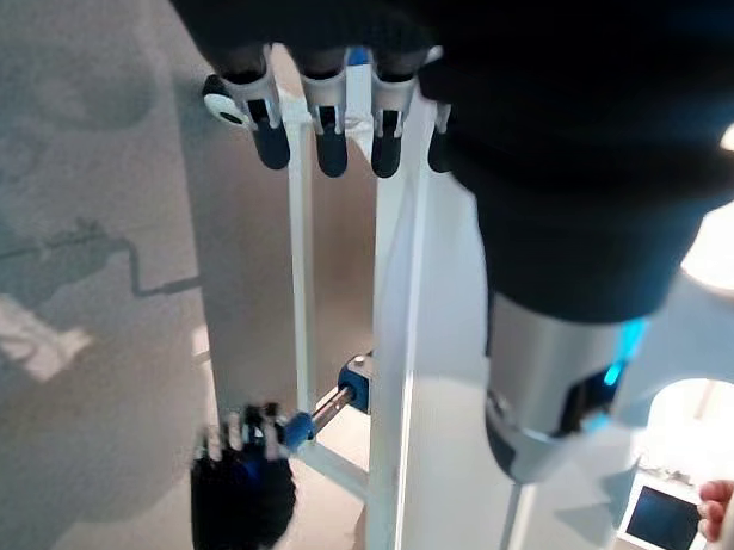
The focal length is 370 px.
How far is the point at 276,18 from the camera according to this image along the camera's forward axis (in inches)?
2.64

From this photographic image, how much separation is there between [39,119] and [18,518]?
588mm

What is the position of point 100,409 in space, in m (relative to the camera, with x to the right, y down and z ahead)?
(-0.449, 0.229, 0.627)

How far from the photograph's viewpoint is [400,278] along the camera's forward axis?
373 millimetres

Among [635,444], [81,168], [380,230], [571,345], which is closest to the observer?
[571,345]

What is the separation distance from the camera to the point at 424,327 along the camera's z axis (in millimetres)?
355

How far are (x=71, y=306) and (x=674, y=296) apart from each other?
720 millimetres

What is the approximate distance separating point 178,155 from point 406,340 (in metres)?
0.519

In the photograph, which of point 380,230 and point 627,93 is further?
point 380,230

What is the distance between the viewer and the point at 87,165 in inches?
21.18

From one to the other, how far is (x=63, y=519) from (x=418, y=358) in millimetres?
698

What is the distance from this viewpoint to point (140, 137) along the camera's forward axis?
0.587 meters

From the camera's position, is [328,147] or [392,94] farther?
[328,147]

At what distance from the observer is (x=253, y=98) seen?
126 millimetres

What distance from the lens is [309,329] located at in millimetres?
685

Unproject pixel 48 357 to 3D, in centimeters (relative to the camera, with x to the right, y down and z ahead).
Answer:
(-46.8, 12.2, 54.9)

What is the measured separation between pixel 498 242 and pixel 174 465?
0.922 metres

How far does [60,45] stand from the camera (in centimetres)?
48.5

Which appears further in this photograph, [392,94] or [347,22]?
[392,94]

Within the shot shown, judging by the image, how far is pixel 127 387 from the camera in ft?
2.155

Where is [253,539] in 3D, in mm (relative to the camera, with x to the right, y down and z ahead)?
(-81, 191, 261)

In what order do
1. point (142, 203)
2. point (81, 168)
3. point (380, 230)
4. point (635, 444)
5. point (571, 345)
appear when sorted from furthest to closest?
1. point (142, 203)
2. point (81, 168)
3. point (380, 230)
4. point (635, 444)
5. point (571, 345)

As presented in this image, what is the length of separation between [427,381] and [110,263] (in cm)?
52.7
